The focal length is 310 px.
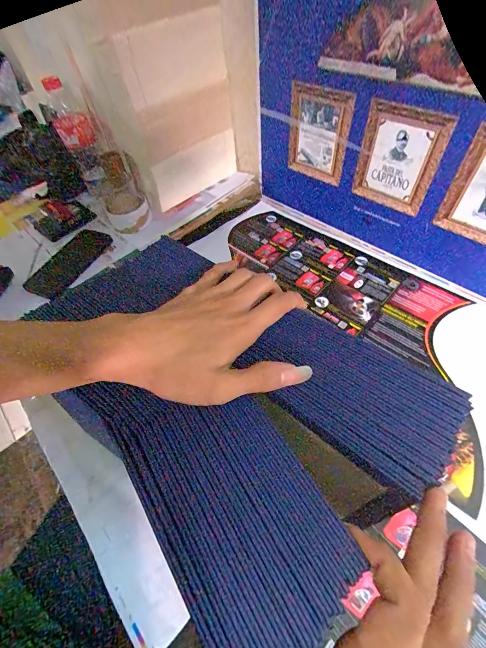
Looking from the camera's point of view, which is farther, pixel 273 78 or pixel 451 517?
pixel 273 78

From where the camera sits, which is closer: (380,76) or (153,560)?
(153,560)

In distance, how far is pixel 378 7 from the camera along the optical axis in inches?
16.06

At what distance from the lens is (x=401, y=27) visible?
39.8 cm

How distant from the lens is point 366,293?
0.549m

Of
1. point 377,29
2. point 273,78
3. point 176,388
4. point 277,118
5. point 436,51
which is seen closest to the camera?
point 176,388

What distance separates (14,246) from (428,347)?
79.7 cm

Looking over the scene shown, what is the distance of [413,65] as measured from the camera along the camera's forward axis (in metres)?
0.413

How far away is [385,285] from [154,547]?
1.724 feet

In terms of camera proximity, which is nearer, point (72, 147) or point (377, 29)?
point (377, 29)

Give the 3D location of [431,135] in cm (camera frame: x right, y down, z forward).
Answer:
(27.1, -27.2, 44.0)

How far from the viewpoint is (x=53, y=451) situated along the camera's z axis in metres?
0.417

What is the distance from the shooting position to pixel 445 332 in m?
0.481

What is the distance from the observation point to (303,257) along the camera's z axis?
24.24 inches

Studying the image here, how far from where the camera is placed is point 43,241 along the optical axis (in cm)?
63.1

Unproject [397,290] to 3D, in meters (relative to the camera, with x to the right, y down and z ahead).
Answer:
(0.274, -0.059, 0.541)

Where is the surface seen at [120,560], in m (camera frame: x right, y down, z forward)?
(-0.136, 0.264, 0.341)

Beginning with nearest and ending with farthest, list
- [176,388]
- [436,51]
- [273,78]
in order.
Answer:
[176,388]
[436,51]
[273,78]

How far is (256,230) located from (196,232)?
13.2cm

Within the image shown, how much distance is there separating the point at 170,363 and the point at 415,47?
1.690ft

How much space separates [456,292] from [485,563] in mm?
391

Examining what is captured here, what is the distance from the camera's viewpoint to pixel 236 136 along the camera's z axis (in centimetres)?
73.8

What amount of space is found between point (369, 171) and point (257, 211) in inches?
10.30
